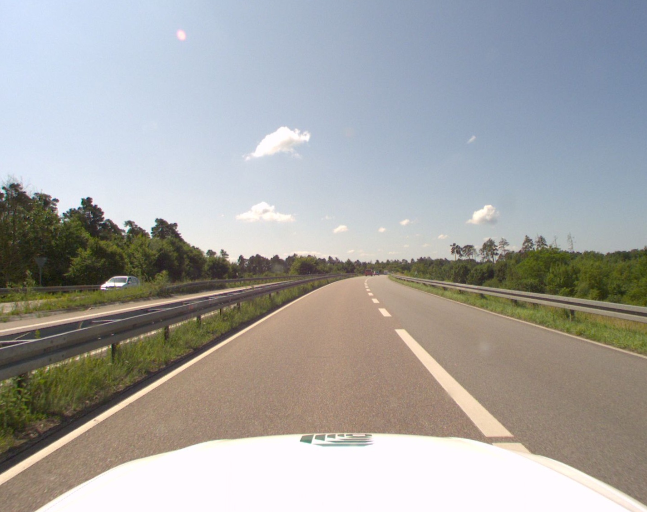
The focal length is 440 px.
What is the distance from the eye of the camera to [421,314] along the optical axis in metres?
14.9

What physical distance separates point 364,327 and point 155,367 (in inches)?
233

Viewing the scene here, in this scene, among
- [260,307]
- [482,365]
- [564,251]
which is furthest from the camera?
[564,251]

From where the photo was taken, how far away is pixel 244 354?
8.02 meters

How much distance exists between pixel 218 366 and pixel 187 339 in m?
2.26

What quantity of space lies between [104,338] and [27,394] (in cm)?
136

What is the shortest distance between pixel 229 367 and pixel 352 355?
217 cm

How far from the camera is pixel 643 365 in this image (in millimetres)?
6748

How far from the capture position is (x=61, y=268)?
48.6 metres

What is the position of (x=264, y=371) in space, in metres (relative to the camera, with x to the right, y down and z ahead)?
(-0.88, 1.72, 6.61)

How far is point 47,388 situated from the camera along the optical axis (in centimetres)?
512

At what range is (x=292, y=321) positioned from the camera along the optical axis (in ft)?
43.0

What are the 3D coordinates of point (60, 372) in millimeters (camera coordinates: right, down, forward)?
(-3144, 1379, 5299)

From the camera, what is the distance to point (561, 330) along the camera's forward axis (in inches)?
420

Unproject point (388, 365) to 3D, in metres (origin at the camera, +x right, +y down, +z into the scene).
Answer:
(1.03, 1.71, 6.90)

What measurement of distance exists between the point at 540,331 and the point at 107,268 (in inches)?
1761

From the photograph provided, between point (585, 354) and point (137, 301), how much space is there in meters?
19.1

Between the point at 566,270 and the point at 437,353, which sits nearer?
the point at 437,353

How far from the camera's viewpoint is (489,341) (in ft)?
30.1

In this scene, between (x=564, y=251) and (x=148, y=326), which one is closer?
(x=148, y=326)

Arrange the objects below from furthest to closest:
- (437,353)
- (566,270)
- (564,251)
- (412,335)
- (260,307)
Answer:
(564,251) → (566,270) → (260,307) → (412,335) → (437,353)

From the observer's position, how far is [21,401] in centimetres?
443

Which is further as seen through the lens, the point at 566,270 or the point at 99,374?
the point at 566,270
